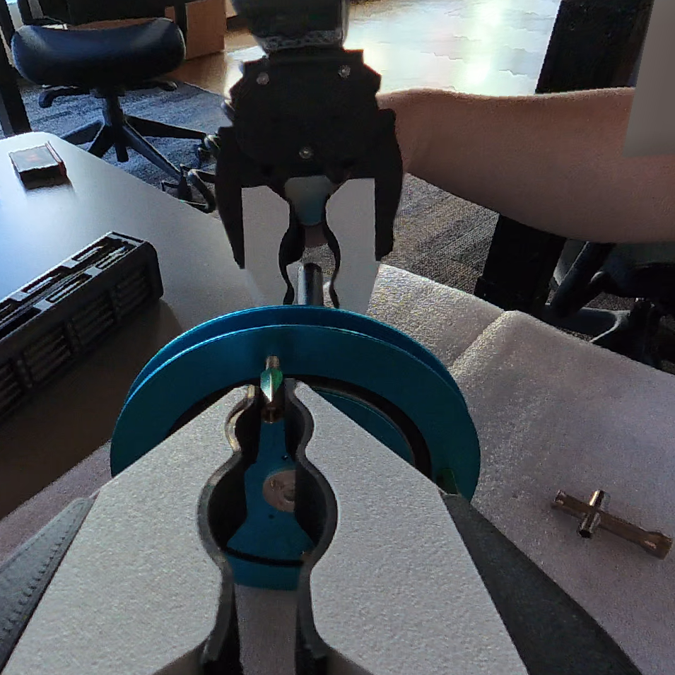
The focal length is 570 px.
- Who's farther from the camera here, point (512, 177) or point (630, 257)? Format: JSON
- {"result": "point (630, 257)"}
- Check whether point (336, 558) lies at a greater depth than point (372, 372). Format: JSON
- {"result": false}
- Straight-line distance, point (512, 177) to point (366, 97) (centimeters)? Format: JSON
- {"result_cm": 13.8}
